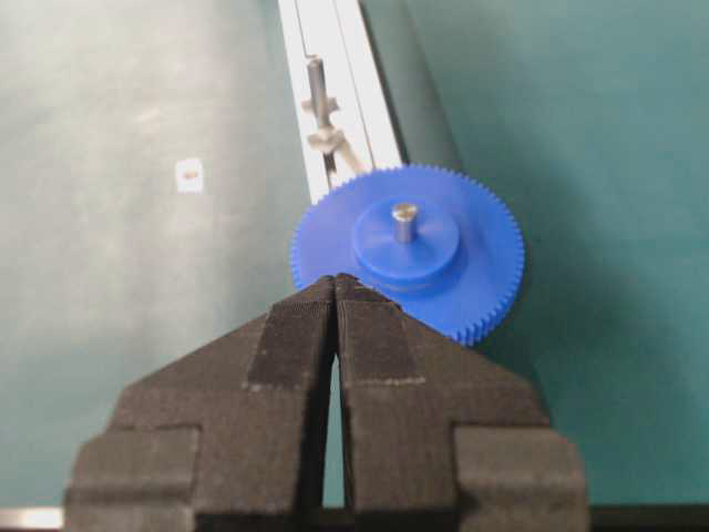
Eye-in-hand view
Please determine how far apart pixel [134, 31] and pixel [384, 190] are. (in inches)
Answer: 13.0 inches.
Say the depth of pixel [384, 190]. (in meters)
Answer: 0.392 meters.
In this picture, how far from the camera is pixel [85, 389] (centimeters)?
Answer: 40.3 centimeters.
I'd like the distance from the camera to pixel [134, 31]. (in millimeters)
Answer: 603 millimeters.
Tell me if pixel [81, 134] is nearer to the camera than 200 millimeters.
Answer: No.
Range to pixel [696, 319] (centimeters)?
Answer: 39.7 centimeters.
